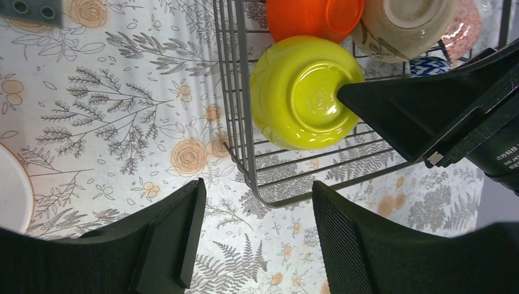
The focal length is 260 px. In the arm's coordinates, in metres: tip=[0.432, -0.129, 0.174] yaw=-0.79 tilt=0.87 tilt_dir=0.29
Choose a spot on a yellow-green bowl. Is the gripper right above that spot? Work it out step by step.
Yellow-green bowl: at (307, 67)
Where the gripper would land: (186, 150)
Offset right in the image ≈ 0.067 m
Offset up in the image ≈ 0.076 m
Image right, in the arm's axes = (cos(yaw), sin(yaw)) = (cos(-0.79), sin(-0.79)) = (0.704, -0.710)
Image up, in the arm's axes = (-sin(yaw), cos(yaw)) = (0.710, 0.704)
Move = offset right × image right + offset up × image up = 0.067 × (0.704, -0.710) + 0.076 × (0.710, 0.704) = (0.101, 0.006) m
New position = tip + move = (0.432, -0.129) + (0.101, 0.006) = (0.533, -0.123) m
Distance to move = √(0.101² + 0.006²) = 0.101 m
Lined up (within 0.02 m)? 0.101 ≥ 0.02, so no
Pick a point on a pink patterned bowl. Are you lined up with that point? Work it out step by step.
Pink patterned bowl: at (460, 37)
Where the gripper would land: (186, 150)
Offset right in the image ≈ 0.307 m
Offset up in the image ≈ 0.134 m
Image right, in the arm's axes = (cos(yaw), sin(yaw)) = (cos(-0.79), sin(-0.79)) = (0.704, -0.710)
Image up, in the arm's axes = (-sin(yaw), cos(yaw)) = (0.710, 0.704)
Move = offset right × image right + offset up × image up = 0.307 × (0.704, -0.710) + 0.134 × (0.710, 0.704) = (0.311, -0.124) m
New position = tip + move = (0.432, -0.129) + (0.311, -0.124) = (0.743, -0.253) m
Distance to move = √(0.311² + (-0.124)²) = 0.335 m
Lined up (within 0.02 m)? 0.335 ≥ 0.02, so no
